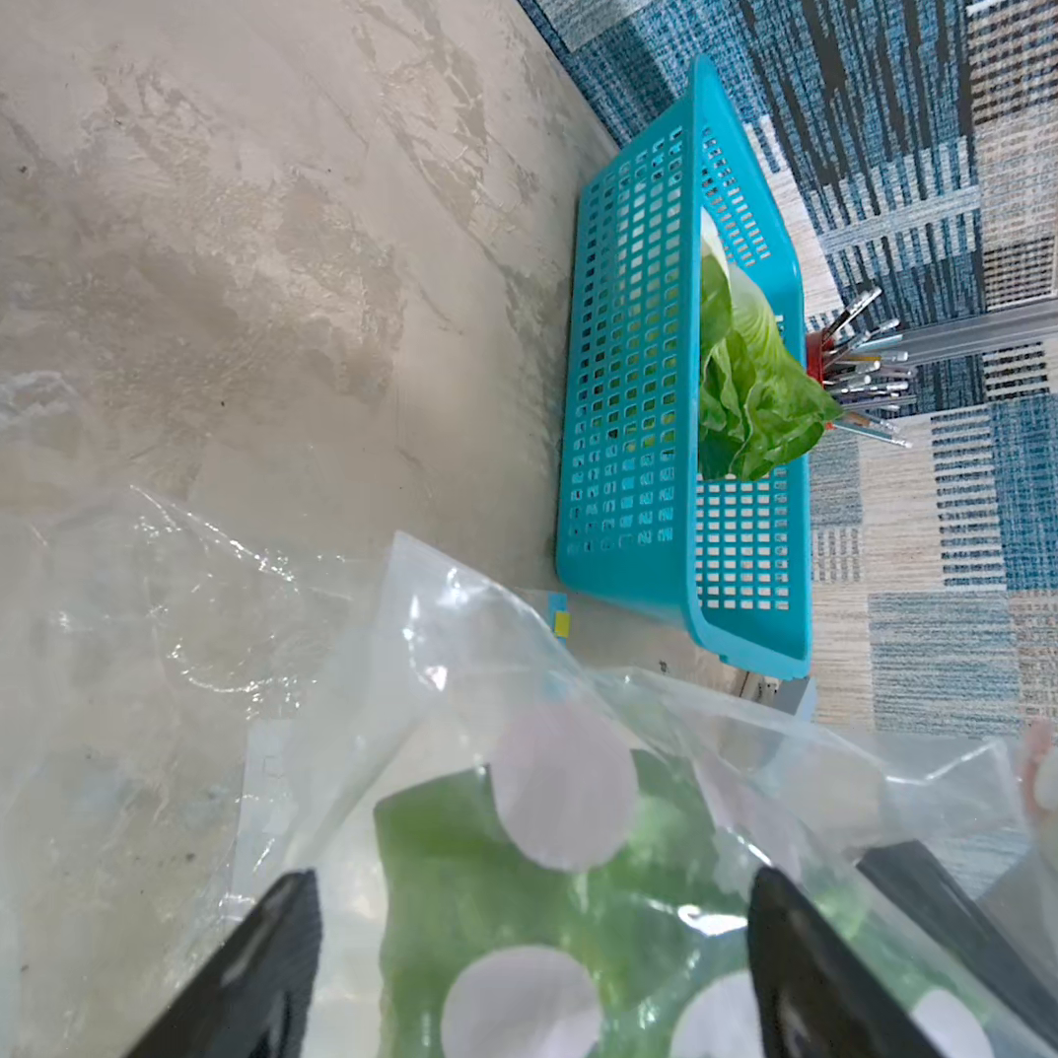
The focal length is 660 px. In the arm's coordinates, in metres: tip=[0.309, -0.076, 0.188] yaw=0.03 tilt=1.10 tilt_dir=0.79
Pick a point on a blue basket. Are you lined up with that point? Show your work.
Blue basket: pixel (634, 408)
Spot straight below the gripper: (47, 777)
Offset right in the image ≈ 0.251 m
Offset up in the image ≈ 0.166 m
Image right, in the arm's axes = (cos(yaw), sin(yaw)) = (cos(0.03), sin(0.03)) = (1.000, 0.030)
Image up, in the arm's axes = (-sin(yaw), cos(yaw)) = (-0.030, 1.000)
Move = offset right × image right + offset up × image up = 0.251 × (1.000, 0.030) + 0.166 × (-0.030, 1.000) = (0.246, 0.174) m
New position = tip + move = (0.309, -0.076) + (0.246, 0.174) = (0.555, 0.098) m
Length of the move = √(0.246² + 0.174²) = 0.301 m
Lined up (within 0.02 m)? 0.301 ≥ 0.02, so no
